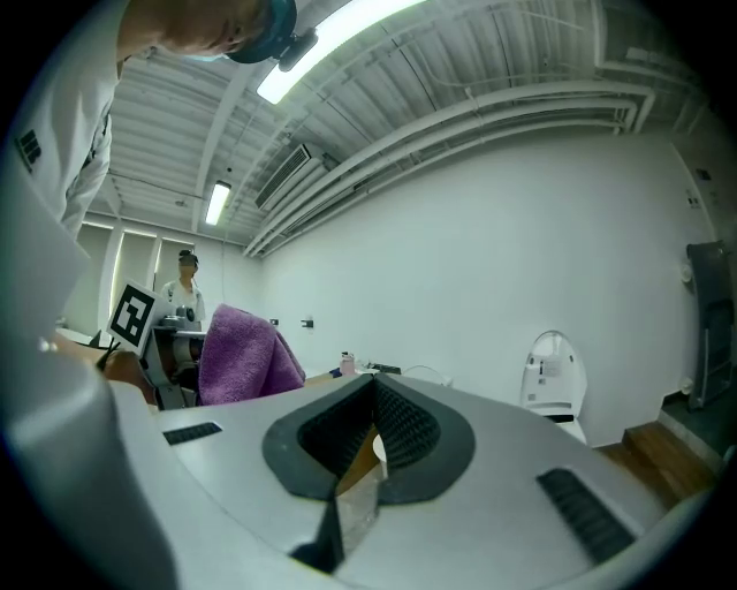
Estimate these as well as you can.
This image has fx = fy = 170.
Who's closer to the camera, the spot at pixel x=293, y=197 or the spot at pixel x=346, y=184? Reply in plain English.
Comparing the spot at pixel x=293, y=197 with the spot at pixel x=346, y=184, the nearer to the camera is the spot at pixel x=346, y=184.

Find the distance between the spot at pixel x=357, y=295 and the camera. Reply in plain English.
The range from the camera to the spot at pixel x=357, y=295 is 183 cm.

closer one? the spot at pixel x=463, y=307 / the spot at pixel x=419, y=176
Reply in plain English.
Of the spot at pixel x=463, y=307 and the spot at pixel x=419, y=176, the lower depth value goes to the spot at pixel x=463, y=307.

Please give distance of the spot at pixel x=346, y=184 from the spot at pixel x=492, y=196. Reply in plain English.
The real-world distance between the spot at pixel x=346, y=184 and the spot at pixel x=492, y=196 is approximately 141 cm.

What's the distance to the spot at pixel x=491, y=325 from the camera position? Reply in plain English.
The depth of the spot at pixel x=491, y=325 is 106 cm.

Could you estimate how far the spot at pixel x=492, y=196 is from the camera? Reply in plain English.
From the lens, the spot at pixel x=492, y=196 is about 111 cm away.

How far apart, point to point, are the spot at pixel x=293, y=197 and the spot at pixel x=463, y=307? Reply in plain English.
A straight line from the spot at pixel x=293, y=197 to the spot at pixel x=463, y=307 would be 230 cm long.

